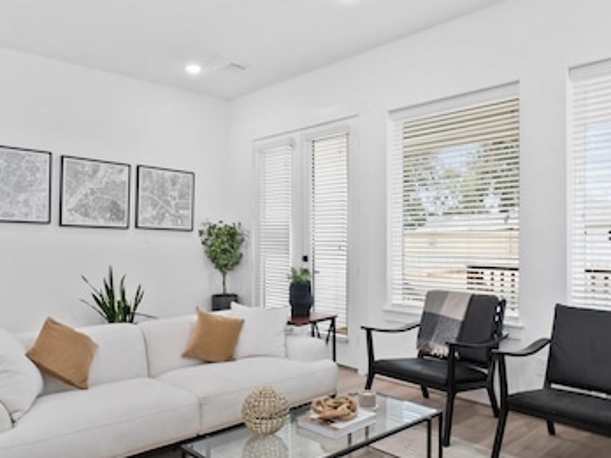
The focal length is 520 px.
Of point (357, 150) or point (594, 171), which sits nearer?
point (594, 171)

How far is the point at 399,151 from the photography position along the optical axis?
15.0 feet

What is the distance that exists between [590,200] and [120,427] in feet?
10.3

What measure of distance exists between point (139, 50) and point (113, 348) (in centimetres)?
287

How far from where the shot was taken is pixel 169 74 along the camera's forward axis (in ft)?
17.8

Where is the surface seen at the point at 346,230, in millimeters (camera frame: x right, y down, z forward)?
(396, 18, 4961)

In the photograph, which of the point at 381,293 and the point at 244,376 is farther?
the point at 381,293

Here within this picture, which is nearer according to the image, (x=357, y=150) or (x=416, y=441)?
(x=416, y=441)

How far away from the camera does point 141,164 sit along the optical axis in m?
5.56

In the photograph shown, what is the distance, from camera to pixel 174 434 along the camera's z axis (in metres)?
2.74

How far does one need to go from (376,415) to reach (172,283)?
12.3 feet

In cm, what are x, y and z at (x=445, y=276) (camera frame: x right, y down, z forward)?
(114, 39, 421)

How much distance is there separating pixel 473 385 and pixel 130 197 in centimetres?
388

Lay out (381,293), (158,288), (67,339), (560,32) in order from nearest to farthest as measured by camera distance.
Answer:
(67,339), (560,32), (381,293), (158,288)

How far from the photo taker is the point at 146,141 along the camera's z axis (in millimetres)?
5618

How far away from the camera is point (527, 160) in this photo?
12.0 feet

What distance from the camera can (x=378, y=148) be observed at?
4.64m

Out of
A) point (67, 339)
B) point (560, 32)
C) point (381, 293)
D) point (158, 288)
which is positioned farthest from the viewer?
point (158, 288)

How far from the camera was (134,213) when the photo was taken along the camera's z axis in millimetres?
5478

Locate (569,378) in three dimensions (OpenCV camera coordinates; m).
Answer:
(1.54, 0.87, 3.01)

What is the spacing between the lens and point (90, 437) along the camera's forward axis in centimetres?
242

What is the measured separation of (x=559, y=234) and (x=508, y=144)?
782mm

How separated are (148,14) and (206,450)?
3.31 m
